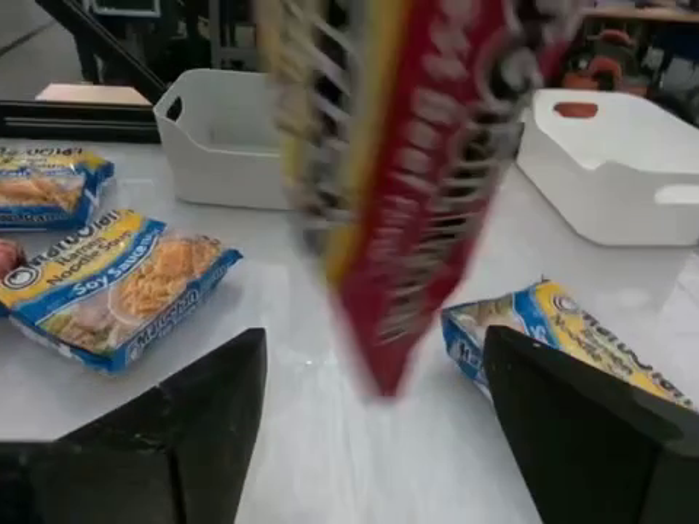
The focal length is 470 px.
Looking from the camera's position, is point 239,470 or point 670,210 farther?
point 670,210

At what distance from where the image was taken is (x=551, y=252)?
0.421m

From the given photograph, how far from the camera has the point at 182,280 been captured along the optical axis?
289 millimetres

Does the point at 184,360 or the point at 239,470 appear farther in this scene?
the point at 184,360

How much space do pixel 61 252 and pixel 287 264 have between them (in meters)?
0.156

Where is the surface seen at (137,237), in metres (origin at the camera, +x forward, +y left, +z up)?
(0.318, 0.147, 0.017)

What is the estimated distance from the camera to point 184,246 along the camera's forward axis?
314mm

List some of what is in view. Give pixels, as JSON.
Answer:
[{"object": "packet", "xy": [414, 175]}]

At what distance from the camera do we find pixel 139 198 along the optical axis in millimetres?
416

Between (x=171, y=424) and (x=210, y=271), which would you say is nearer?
(x=171, y=424)

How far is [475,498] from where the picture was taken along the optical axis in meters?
0.236

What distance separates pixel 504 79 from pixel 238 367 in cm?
7.3

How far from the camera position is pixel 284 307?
1.074 ft

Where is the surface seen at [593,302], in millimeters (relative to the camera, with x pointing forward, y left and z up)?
(372, -189, -31)

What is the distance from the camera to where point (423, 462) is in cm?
24.7

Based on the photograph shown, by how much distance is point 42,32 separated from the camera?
3557 millimetres

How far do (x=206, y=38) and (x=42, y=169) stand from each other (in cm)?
260.1

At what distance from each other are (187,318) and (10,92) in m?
3.076
